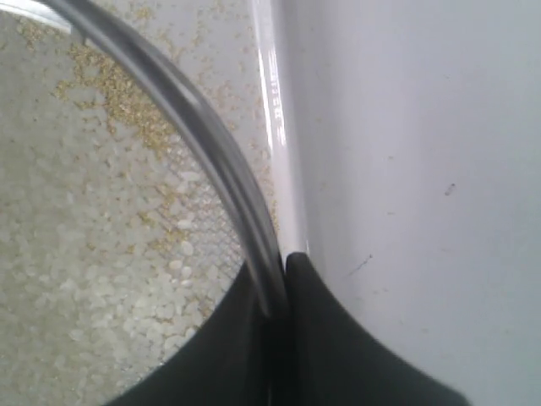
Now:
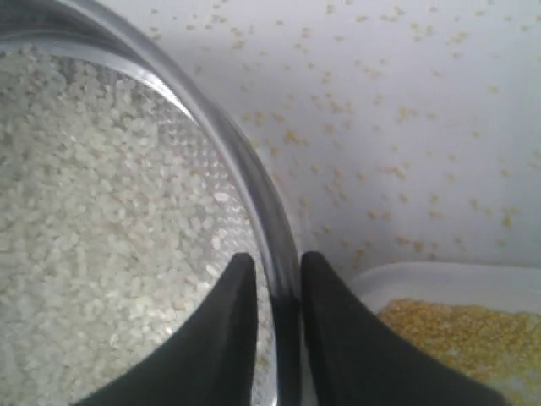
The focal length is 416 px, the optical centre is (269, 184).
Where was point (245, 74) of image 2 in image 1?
out of view
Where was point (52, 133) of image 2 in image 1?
out of view
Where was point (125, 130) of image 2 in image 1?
out of view
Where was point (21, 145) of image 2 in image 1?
out of view
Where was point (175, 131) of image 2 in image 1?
out of view
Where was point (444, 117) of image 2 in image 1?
out of view
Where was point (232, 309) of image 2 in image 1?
on the gripper
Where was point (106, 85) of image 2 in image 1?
out of view
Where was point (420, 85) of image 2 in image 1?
out of view
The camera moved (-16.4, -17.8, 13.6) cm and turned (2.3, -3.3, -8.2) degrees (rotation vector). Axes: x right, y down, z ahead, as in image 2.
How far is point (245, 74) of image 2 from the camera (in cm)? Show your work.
Same point in image 1: out of view, so can't triangulate
Estimated depth ≈ 14.5 cm
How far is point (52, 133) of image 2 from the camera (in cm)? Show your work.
Same point in image 1: out of view, so can't triangulate
Estimated depth ≈ 15.8 cm
